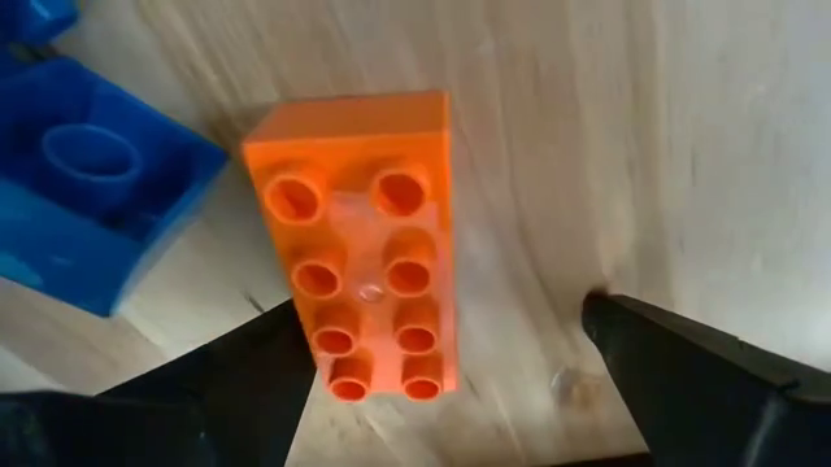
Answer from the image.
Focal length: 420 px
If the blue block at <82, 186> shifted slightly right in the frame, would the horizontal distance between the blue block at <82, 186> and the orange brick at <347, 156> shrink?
yes
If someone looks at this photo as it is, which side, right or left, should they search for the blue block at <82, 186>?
left
